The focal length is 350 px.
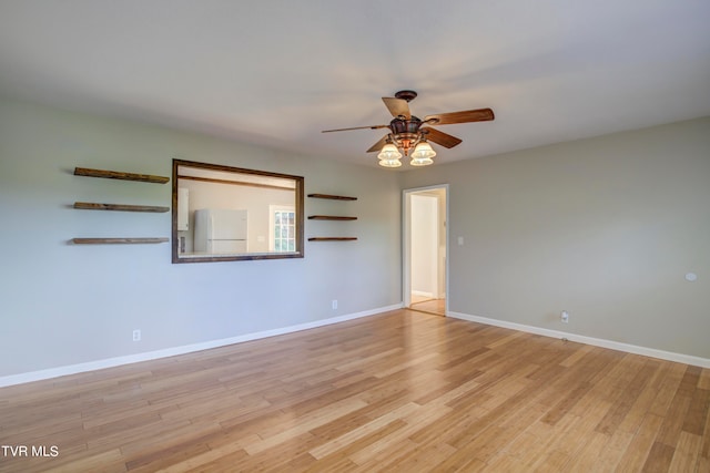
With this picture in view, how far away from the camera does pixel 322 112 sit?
331 cm

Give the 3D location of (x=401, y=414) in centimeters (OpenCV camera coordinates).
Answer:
(33, 129, 257)

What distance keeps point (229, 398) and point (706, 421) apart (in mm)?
3507

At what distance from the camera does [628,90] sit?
2.85 meters

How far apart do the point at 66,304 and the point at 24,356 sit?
511mm

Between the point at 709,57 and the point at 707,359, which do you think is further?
the point at 707,359

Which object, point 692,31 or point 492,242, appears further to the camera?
point 492,242

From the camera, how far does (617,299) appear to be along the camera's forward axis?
403cm

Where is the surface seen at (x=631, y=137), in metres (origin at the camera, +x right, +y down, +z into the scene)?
(3.06, -1.09, 3.92)

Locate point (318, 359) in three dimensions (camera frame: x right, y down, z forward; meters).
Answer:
(-0.38, 1.30, 3.74)

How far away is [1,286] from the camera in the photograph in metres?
3.03

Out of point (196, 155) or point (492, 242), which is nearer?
point (196, 155)

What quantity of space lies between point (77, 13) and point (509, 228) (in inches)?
193

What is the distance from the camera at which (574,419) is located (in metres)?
2.53

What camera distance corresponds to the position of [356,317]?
18.5ft

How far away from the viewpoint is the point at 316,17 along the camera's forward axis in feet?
6.26

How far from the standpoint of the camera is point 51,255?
323cm

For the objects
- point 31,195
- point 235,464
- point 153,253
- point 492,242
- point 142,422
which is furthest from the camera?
point 492,242

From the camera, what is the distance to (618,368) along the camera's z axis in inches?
137

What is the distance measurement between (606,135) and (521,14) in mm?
2977

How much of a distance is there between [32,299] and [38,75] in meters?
1.91

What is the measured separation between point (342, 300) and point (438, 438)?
3275 millimetres

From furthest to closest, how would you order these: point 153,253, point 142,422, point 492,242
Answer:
point 492,242
point 153,253
point 142,422
